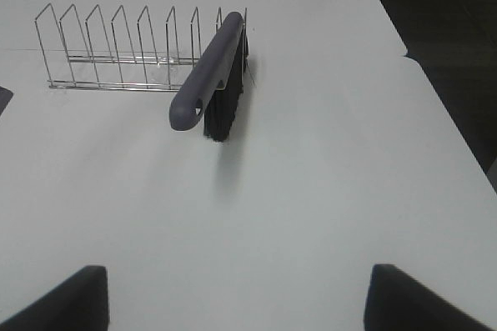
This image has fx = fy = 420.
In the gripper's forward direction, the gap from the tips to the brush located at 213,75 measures 35.4 centimetres.
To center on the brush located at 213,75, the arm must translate left.
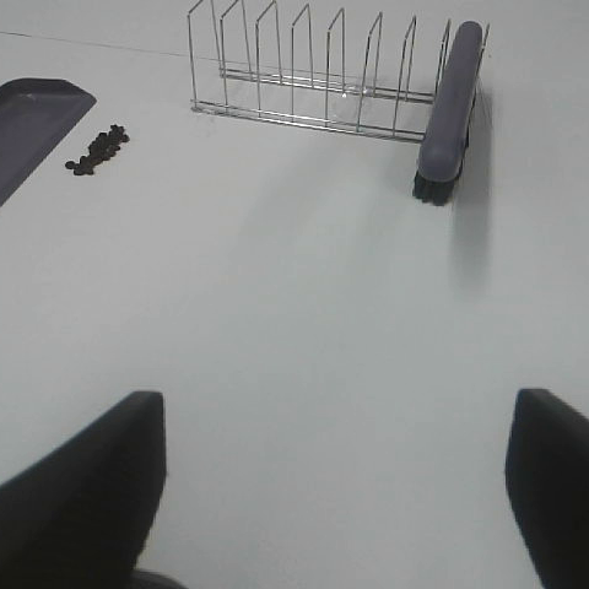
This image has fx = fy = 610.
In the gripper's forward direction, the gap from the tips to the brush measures 42.1 centimetres.
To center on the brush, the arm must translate right.
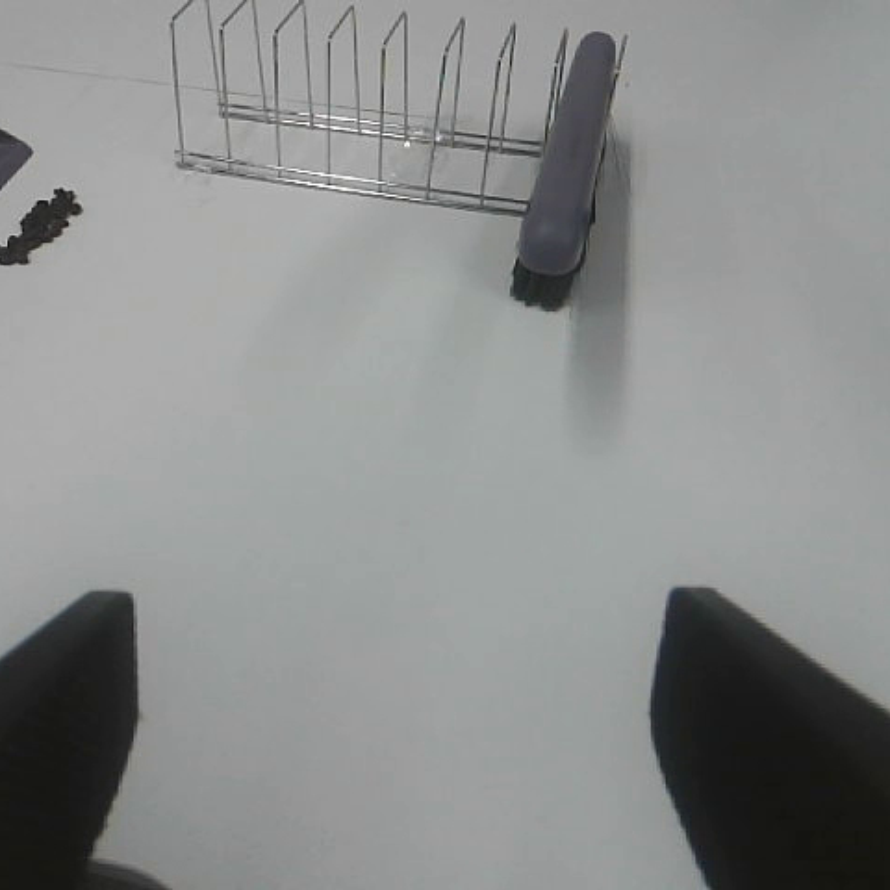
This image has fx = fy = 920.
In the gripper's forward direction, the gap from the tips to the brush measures 43.2 centimetres.
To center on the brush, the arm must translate right.
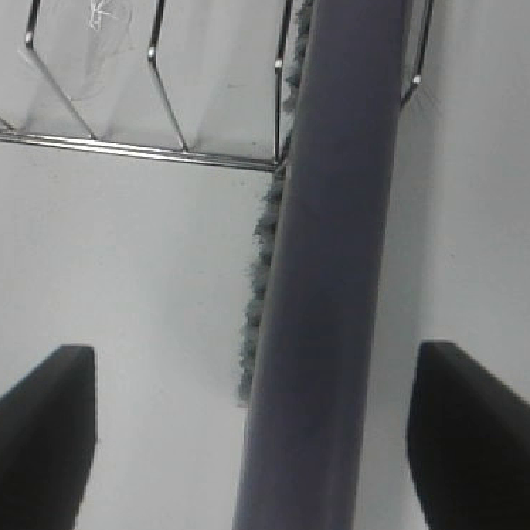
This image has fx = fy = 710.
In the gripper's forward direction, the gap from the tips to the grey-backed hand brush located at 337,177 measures 9.3 centimetres.
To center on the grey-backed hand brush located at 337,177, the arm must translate right.
